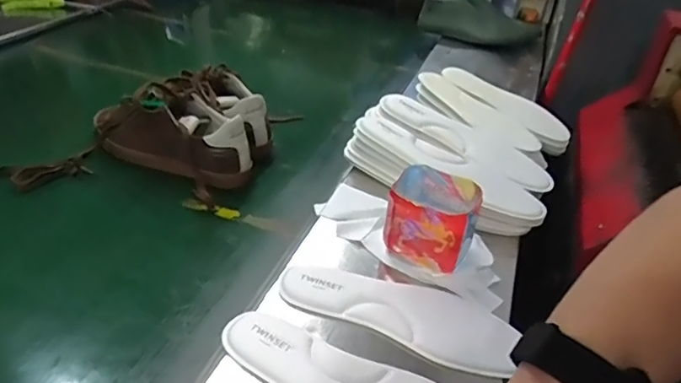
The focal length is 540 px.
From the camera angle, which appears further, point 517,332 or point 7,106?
point 7,106

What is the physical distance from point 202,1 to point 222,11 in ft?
0.231

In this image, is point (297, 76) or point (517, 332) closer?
point (517, 332)

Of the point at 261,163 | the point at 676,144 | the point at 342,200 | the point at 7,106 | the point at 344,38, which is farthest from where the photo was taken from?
the point at 344,38

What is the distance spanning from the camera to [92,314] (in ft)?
1.792

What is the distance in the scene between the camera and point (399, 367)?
48.2 centimetres

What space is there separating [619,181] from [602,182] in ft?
0.093

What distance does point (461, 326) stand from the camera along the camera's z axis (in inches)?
21.09

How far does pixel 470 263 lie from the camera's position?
0.599 m

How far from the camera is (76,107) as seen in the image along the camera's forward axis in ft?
5.330

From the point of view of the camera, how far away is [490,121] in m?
0.856

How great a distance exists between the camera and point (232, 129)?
0.713 meters

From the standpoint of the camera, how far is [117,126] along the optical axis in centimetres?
76.5

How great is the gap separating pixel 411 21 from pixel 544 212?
1.128 m

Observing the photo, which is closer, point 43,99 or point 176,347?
point 176,347

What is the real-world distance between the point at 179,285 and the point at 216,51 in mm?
1373

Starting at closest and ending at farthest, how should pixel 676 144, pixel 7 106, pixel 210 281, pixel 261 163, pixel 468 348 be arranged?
pixel 468 348
pixel 210 281
pixel 261 163
pixel 676 144
pixel 7 106

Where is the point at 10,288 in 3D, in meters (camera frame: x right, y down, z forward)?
(-0.347, 0.102, 0.573)

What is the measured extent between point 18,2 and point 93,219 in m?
0.819

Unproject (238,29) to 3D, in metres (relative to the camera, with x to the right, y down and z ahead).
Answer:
(-0.335, -0.532, 1.795)

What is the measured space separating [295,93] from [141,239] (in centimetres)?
136.2

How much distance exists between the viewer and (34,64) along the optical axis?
1566mm

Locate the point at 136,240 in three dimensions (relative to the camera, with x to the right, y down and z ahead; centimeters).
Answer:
(-24.4, 5.9, 65.3)
